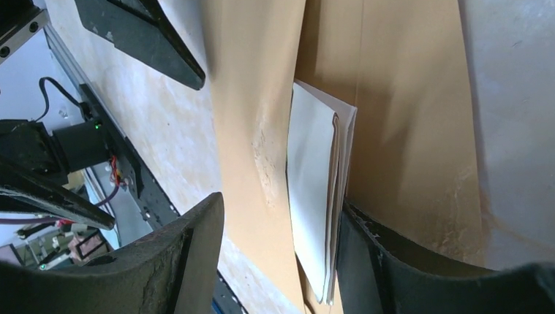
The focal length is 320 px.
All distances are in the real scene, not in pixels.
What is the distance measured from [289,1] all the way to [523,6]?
0.079 m

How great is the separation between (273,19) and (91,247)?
3.410 m

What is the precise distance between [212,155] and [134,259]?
16.8 centimetres

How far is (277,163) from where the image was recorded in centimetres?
16.7

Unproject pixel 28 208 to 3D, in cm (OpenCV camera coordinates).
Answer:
(-10.8, 2.2, 13.8)

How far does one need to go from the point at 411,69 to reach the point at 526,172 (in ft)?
0.146

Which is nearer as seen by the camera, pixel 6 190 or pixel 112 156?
pixel 6 190

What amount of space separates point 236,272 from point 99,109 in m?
0.332

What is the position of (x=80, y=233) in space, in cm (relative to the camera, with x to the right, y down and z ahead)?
(-184.4, 71.7, 299.2)

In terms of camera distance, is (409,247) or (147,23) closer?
(409,247)

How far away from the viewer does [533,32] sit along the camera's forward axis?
0.075 m

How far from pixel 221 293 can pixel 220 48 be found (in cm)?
26.1

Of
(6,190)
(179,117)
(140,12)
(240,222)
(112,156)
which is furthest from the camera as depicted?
(112,156)

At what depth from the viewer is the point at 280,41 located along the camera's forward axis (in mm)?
136

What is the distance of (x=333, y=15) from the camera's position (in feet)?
0.380

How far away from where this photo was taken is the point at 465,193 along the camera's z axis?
0.102 metres

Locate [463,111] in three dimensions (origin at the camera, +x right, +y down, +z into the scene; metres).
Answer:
(0.056, -0.014, 0.093)

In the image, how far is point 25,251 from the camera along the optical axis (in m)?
2.954

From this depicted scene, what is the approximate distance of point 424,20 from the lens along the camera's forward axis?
0.092m

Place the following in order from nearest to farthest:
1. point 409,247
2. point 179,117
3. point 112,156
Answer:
point 409,247 < point 179,117 < point 112,156

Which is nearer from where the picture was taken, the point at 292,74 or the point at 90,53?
the point at 292,74

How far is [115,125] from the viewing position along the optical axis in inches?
17.42

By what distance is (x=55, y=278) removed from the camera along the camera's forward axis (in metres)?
0.041
